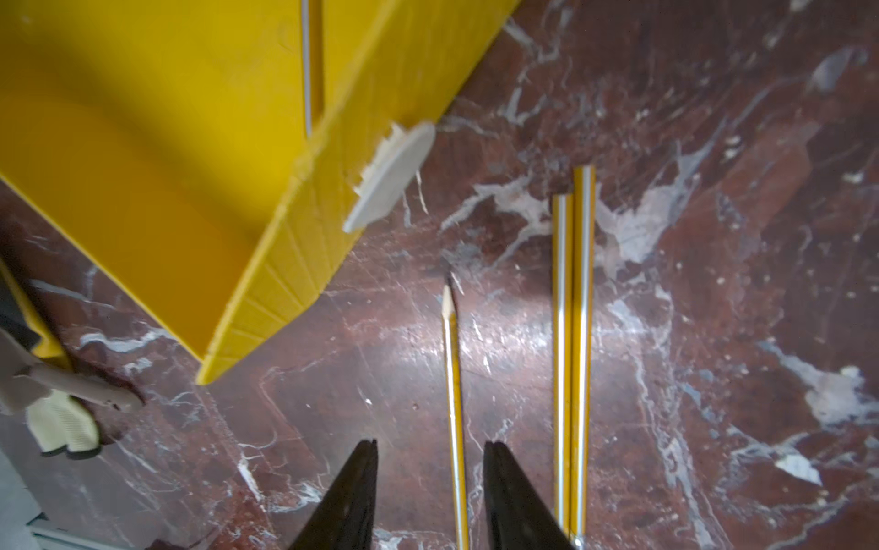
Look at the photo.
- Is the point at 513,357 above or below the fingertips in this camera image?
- In the camera image, the point at 513,357 is above the fingertips.
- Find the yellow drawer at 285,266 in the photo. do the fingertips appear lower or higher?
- The fingertips are lower in the photo.
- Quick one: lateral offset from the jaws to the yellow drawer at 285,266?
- 47 mm left, roughly.
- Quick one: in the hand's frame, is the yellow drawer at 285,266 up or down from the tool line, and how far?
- Shift 46 mm up to line up.
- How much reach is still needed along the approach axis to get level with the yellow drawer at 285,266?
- Looks like 27 mm.
